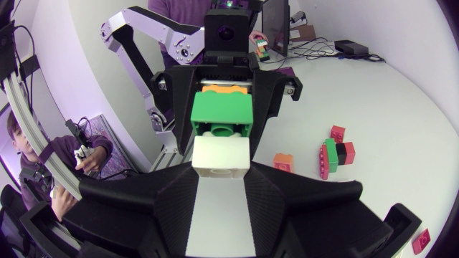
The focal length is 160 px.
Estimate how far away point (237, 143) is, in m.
0.100
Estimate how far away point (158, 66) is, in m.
1.597
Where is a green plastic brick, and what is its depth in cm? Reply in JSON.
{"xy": [220, 114], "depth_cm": 9.5}
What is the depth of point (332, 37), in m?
1.145
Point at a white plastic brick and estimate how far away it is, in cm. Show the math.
Location: (220, 155)
Endpoints: (192, 156), (250, 158)
Size in pixels = √((250 - 192)² + (158 - 156)²) = 58 px
Actual size ≈ 3.4 cm
Distance = focal length × actual size / size in pixels = 160 × 3.4 / 58 = 9.4 cm
